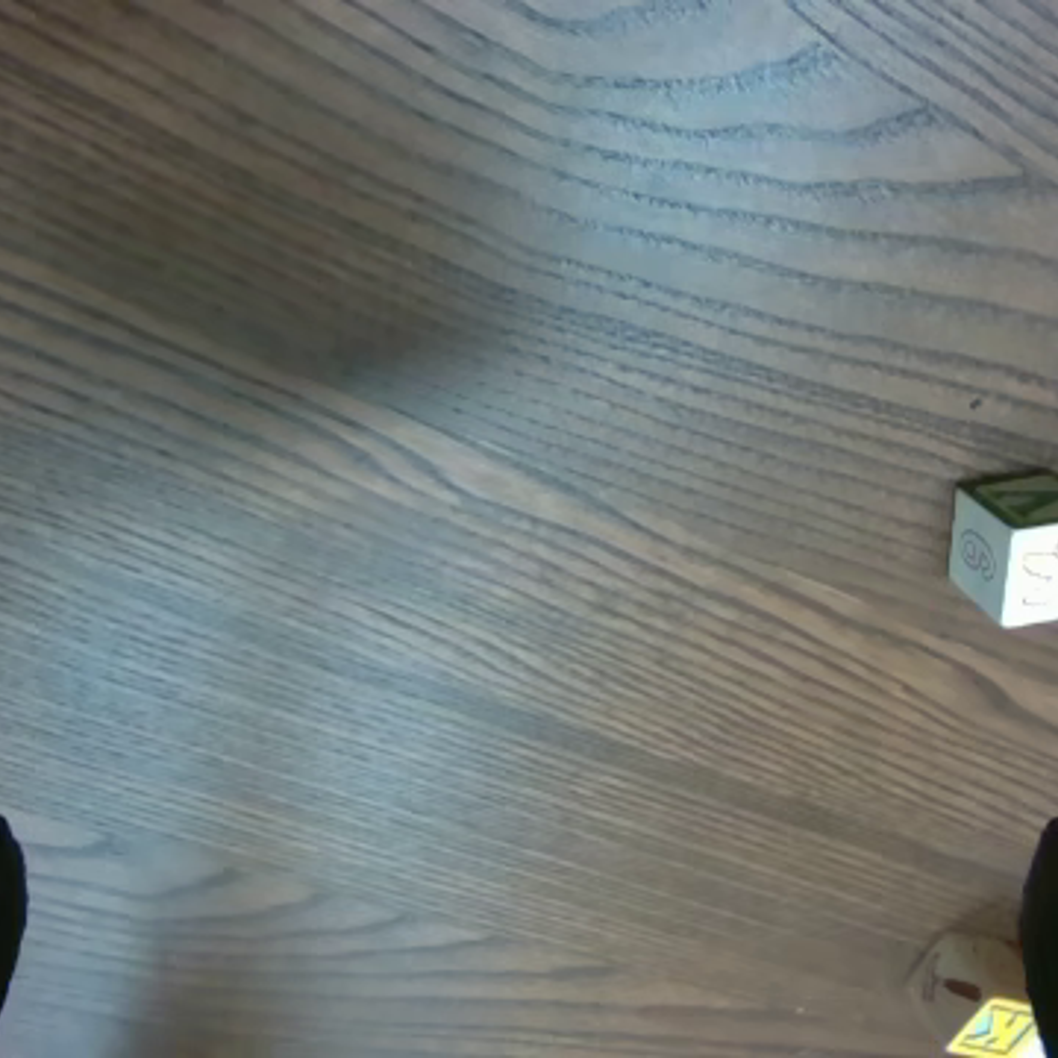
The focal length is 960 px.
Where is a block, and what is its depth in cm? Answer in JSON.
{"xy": [1038, 530], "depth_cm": 24.5}
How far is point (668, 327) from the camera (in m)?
0.241
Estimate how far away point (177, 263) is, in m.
0.220
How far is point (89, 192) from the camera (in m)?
0.211
